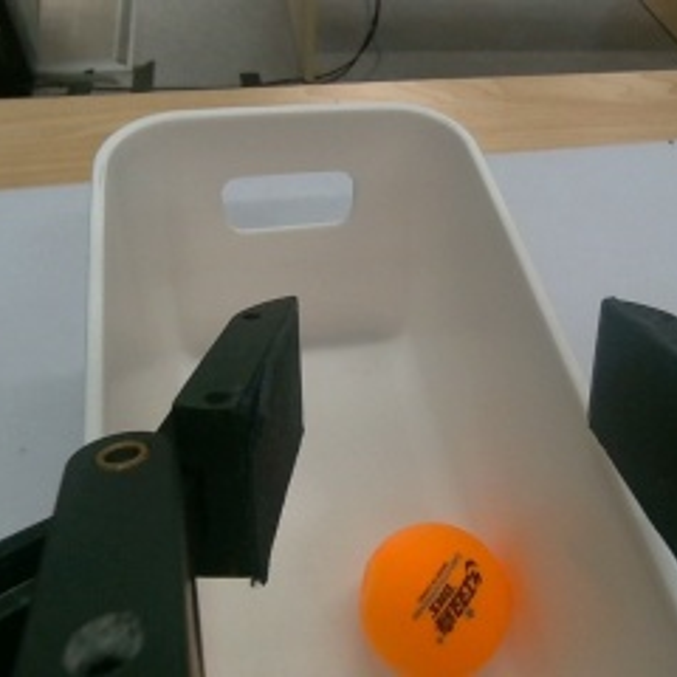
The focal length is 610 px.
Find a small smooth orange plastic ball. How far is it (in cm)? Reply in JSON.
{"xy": [432, 582], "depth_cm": 16.7}
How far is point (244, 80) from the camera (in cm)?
154.3
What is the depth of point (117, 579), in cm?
5.1
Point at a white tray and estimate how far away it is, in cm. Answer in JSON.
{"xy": [449, 441], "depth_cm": 21.2}
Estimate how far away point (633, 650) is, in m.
0.115
